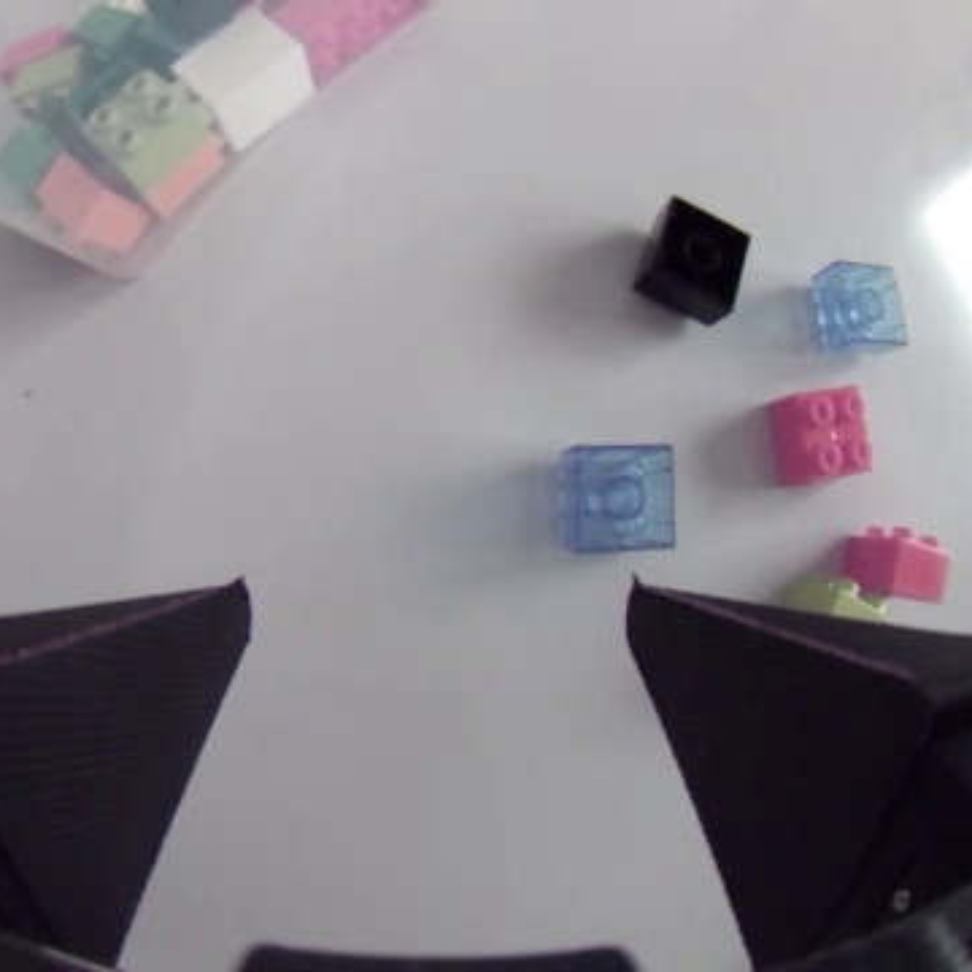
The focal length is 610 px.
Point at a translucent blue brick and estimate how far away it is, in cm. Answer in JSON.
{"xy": [614, 476], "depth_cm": 17.5}
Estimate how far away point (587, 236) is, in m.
0.204
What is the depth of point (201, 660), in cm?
8.6
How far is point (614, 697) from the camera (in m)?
0.188
